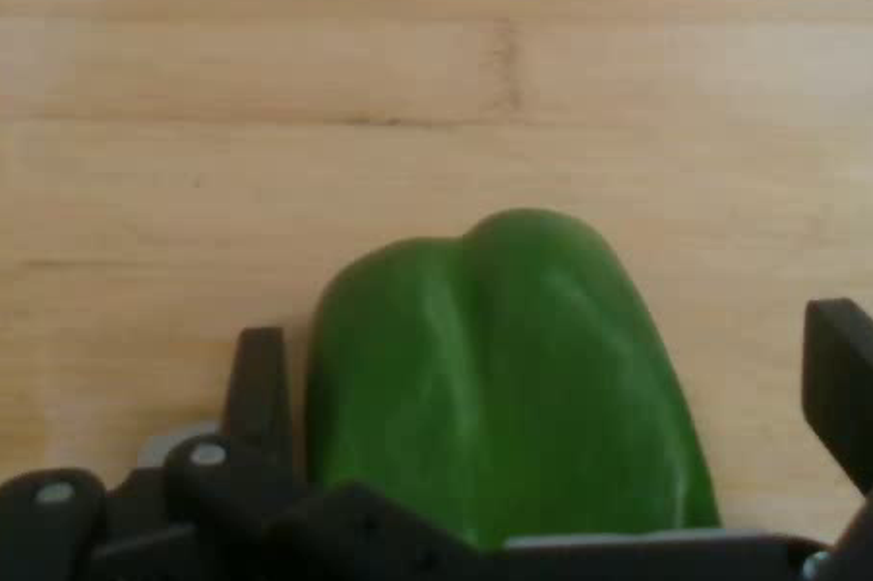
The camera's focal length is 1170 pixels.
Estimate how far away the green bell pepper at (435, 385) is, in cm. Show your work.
Actual size ≈ 5.6 cm
Edge pixels: (307, 397), (668, 364)
Size in pixels = √((668 − 307)² + (397 − 364)²) = 363 px
Depth = focal length × actual size / size in pixels = 1170 × 5.6 / 363 = 18.0 cm
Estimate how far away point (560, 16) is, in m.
0.264
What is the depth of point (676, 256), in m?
0.246
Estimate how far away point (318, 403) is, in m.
0.186
